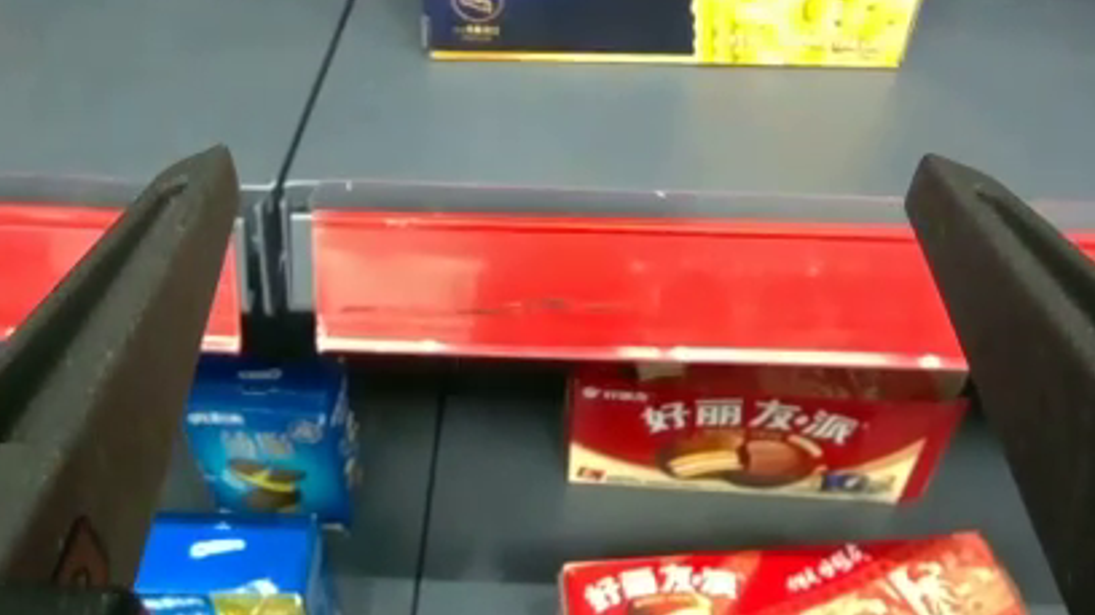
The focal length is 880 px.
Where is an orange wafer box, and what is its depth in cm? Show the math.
Position in the image: (857, 608)
Opposite edges: (561, 609), (1020, 602)
Span in pixels = √((1020 - 561)² + (609 - 602)²) = 459 px
Real span ≈ 25.2 cm
Depth = focal length × real span / span in pixels = 880 × 25.2 / 459 = 48.3 cm
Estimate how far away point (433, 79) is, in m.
0.31
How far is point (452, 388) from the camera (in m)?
0.72
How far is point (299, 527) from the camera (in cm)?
49.2
